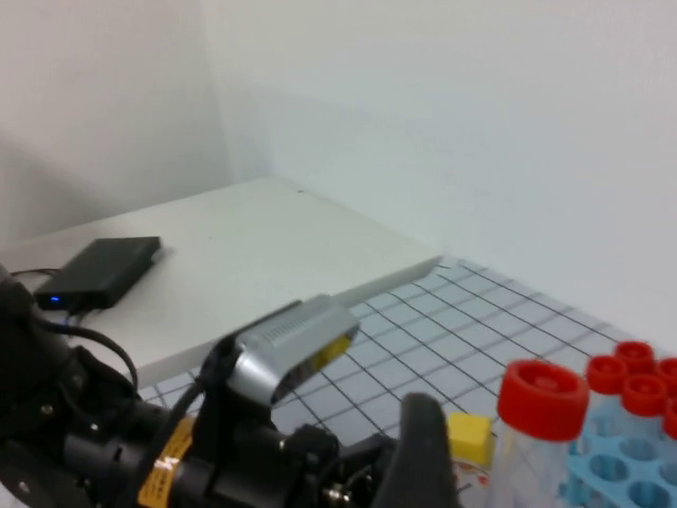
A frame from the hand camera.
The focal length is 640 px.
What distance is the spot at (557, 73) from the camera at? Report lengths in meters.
0.650 m
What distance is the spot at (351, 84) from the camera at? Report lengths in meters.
0.998 m
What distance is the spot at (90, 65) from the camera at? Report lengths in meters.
1.336 m
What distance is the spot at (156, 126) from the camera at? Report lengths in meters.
1.465 m
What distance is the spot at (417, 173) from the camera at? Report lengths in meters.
0.922 m
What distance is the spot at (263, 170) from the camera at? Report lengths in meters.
1.424 m
